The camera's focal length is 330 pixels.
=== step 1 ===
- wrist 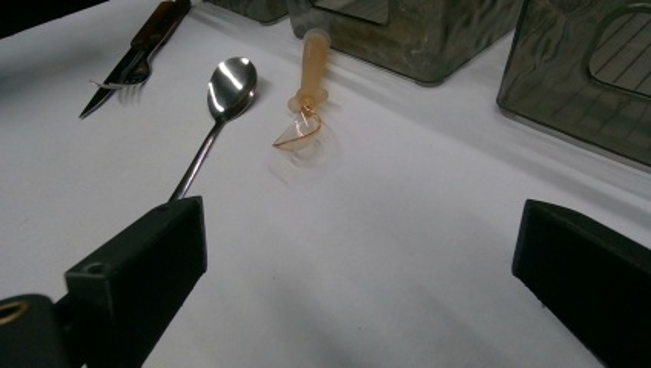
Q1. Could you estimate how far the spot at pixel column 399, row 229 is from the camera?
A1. I'd estimate 5.8 inches.

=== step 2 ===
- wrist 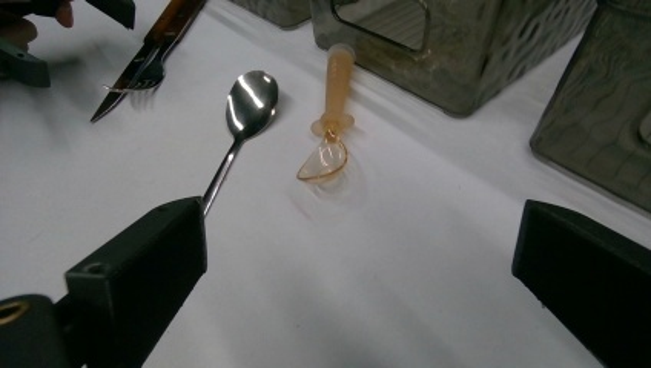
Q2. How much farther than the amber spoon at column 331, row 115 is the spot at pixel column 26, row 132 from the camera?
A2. 1.9 inches.

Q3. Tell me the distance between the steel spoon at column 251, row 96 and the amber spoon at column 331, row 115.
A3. Just about 2.2 inches.

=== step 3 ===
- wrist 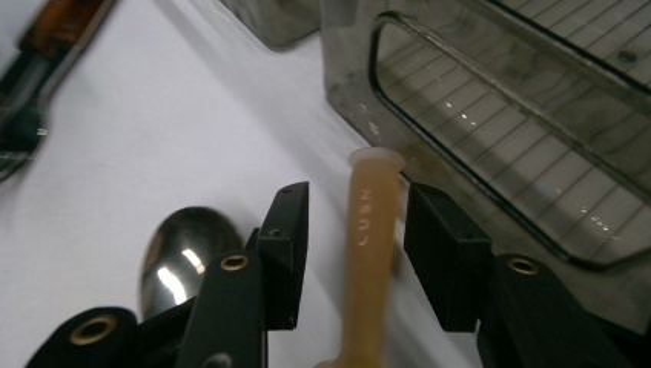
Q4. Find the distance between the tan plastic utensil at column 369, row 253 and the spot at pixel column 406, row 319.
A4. 1.0 inches

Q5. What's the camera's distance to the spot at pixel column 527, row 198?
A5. Around 5.0 inches.

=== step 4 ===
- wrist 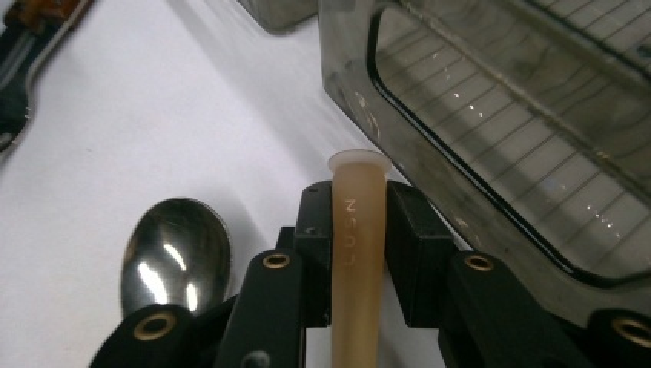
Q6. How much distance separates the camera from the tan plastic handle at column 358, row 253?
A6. Estimated at 3.3 inches.

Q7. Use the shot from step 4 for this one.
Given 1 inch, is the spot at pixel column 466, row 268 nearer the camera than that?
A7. No

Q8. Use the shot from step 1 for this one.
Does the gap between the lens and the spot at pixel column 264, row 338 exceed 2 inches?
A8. Yes

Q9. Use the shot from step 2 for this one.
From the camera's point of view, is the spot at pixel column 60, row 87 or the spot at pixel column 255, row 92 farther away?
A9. The spot at pixel column 60, row 87 is further away.

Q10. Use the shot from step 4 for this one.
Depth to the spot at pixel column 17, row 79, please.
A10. The spot at pixel column 17, row 79 sits about 6.0 inches away.

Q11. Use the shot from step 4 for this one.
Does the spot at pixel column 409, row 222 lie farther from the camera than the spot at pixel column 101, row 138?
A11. No

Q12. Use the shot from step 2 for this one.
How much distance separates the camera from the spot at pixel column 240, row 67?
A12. 10.8 inches, roughly.

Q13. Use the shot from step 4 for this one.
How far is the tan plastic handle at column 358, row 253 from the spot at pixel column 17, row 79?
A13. Roughly 7.0 inches in a straight line.

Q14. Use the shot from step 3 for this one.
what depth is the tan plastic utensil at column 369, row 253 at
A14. That's 4.1 inches.

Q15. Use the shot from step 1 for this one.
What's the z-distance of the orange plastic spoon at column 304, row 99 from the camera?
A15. Approximately 8.3 inches.

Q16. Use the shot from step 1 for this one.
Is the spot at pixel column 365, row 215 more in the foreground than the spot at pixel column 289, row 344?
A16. No

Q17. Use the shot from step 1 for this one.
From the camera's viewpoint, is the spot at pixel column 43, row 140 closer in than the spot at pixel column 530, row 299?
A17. No

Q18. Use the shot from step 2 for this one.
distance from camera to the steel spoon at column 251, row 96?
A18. Approximately 8.6 inches.

